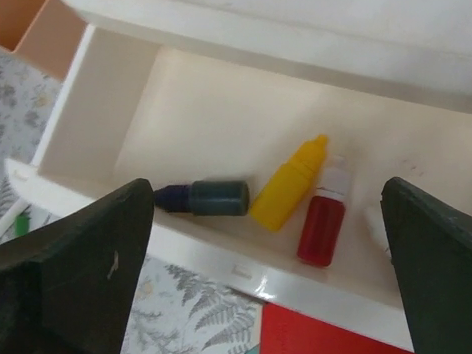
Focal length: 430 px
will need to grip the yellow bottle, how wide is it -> 21 mm
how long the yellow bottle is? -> 62 mm
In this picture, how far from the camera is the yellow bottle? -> 239 mm
